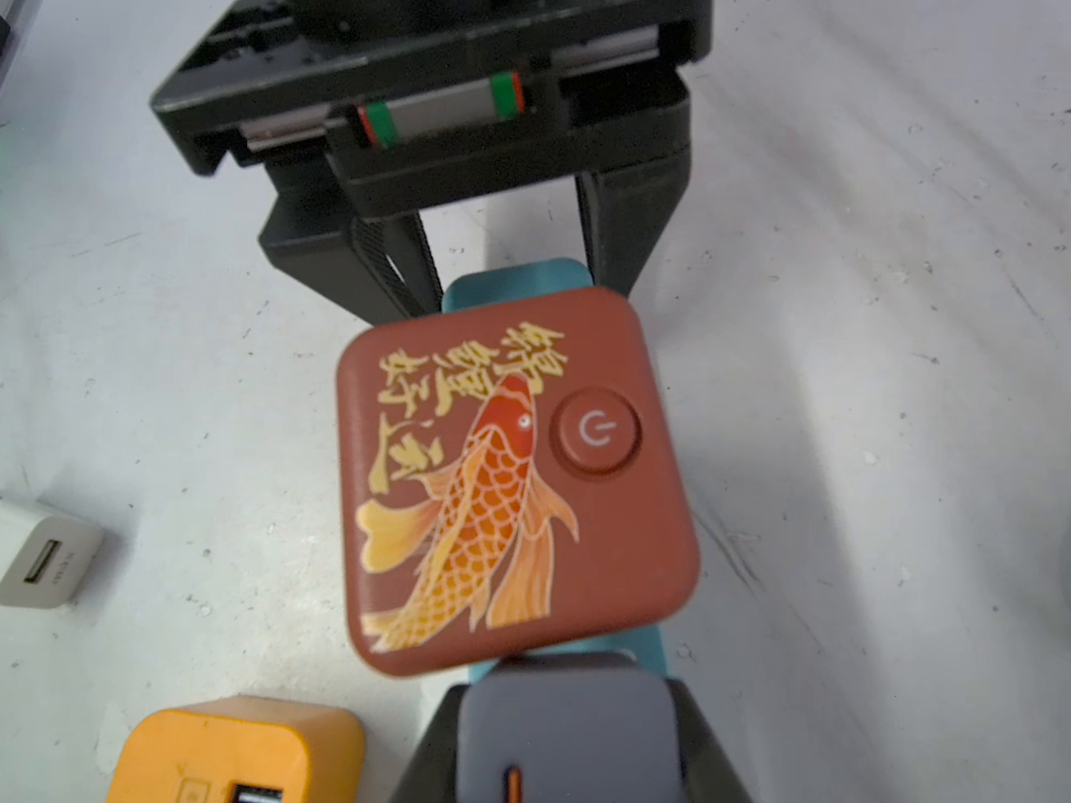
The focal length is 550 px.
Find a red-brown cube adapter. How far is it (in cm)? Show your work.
Pixel: (520, 538)
Edge pixels: (469, 309), (535, 647)
Size in pixels = √((535 - 469)² + (647 - 309)²) = 344 px
Physical size ≈ 5.3 cm
Distance from the camera = focal length · physical size / size in pixels = 550 · 5.3 / 344 = 8.5 cm
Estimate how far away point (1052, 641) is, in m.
0.16
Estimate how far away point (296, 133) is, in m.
0.11
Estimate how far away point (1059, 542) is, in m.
0.17
